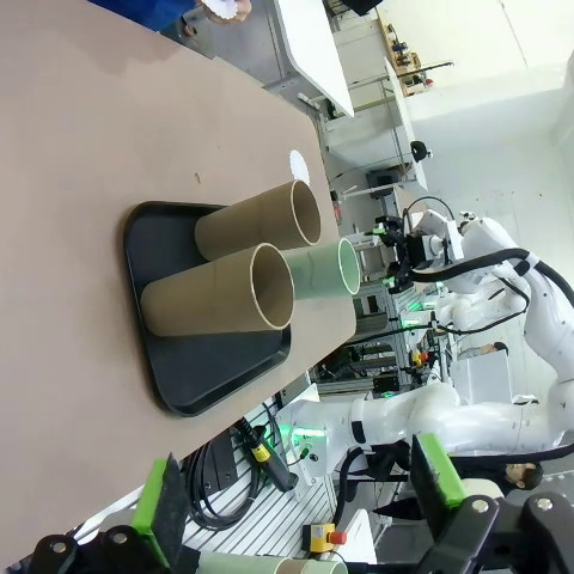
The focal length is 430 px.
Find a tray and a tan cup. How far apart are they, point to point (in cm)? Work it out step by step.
Tray: at (199, 370), depth: about 52.6 cm
Tan cup: at (280, 218), depth: about 51.5 cm
Offset across the image: about 21.3 cm
Depth offset = 52.6 - 51.5 = 1.1 cm
Distance = sqrt(offset across the image^2 + depth offset^2) = sqrt(21.3^2 + 1.1^2) = 21.3 cm
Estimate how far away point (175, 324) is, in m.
0.444
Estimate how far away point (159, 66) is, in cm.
51.4
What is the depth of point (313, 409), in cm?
107.4
